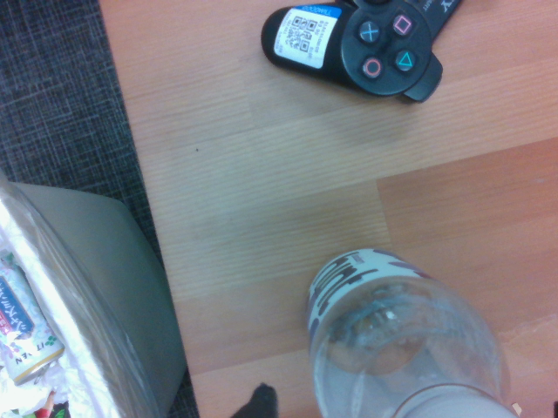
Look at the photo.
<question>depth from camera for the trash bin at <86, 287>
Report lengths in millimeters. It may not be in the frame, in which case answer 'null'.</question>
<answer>About 440 mm from the camera.</answer>
